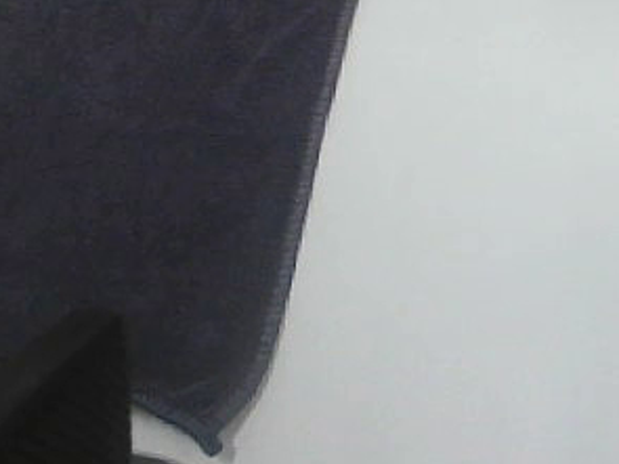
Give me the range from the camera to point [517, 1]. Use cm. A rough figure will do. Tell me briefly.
Point [517, 1] sits 42 centimetres from the camera.

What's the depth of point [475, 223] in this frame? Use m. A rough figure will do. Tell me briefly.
Point [475, 223] appears at a camera distance of 0.37 metres.

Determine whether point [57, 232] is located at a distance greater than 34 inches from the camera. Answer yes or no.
no

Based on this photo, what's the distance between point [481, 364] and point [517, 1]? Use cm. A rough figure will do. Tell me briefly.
Point [517, 1] lies at a distance from point [481, 364] of about 16 centimetres.

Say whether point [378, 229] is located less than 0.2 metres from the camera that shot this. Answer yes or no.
no

